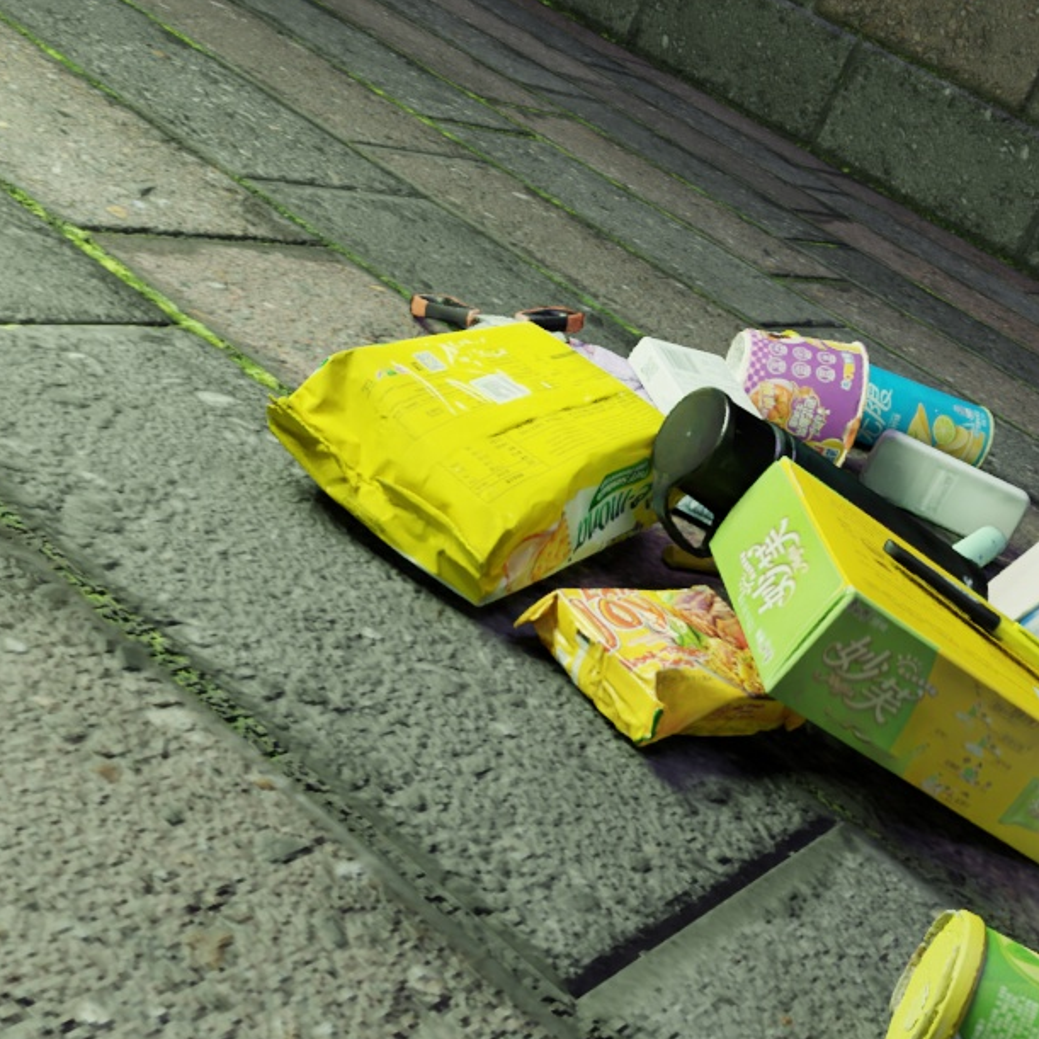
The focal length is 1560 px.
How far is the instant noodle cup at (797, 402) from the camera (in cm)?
123.1
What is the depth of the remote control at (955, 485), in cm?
126.5
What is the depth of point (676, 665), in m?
0.763
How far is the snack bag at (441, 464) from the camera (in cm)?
86.9
